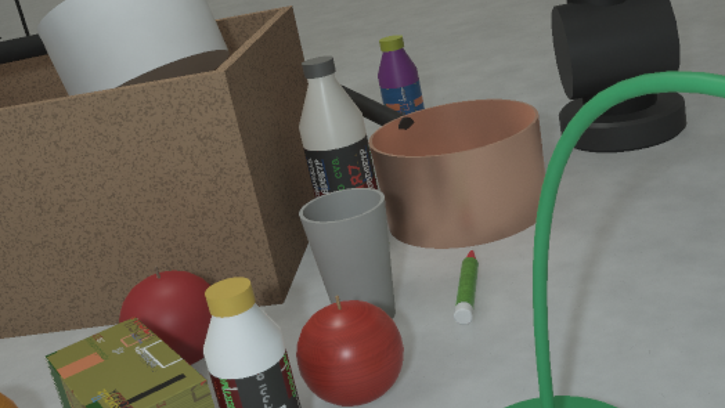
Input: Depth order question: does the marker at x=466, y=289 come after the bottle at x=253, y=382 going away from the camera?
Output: Yes.
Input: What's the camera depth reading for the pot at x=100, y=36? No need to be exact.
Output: 87 cm.
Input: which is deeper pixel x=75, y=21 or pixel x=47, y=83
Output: Pixel x=47, y=83.
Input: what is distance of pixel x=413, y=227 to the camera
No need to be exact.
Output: 90 cm.
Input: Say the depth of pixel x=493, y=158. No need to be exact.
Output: 86 cm.
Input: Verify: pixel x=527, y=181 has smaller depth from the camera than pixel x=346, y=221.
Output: No.
